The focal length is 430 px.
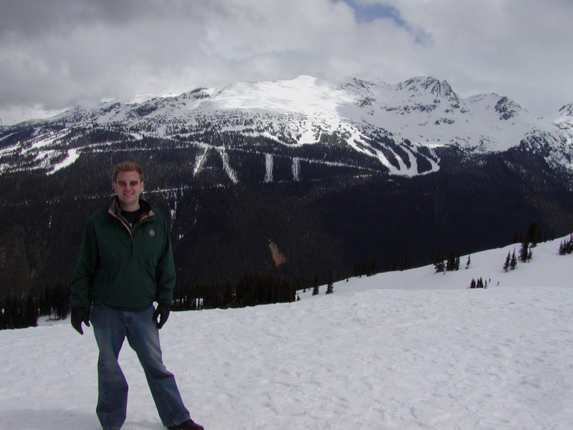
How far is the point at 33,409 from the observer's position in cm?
732

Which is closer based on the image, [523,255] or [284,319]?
[284,319]

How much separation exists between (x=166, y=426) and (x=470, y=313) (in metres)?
10.8

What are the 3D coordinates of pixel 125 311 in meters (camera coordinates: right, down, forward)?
(-2.22, 1.33, 5.95)

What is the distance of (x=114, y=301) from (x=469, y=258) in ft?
268

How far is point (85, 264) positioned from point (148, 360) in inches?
63.1

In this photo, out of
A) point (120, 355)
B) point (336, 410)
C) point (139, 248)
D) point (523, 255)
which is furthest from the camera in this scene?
point (523, 255)

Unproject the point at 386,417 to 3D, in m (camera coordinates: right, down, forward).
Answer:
(1.60, 3.25, 6.96)

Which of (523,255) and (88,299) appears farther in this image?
(523,255)

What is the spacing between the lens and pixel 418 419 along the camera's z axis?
6892 mm

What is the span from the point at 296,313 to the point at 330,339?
3.59 metres

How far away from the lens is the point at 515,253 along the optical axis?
76024 millimetres

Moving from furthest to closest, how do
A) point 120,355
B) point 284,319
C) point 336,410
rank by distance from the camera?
point 284,319 > point 120,355 > point 336,410

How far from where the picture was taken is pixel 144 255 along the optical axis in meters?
5.90

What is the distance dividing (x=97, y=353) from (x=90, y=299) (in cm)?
668

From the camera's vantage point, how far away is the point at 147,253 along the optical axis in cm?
593

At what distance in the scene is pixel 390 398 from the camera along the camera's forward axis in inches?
304

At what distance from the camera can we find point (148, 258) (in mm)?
5958

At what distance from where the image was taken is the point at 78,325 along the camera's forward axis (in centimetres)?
588

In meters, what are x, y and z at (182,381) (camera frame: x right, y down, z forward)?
(-2.13, 3.42, 8.91)

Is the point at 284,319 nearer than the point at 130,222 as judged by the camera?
No

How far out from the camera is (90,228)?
5768mm

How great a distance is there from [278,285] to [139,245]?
7426cm
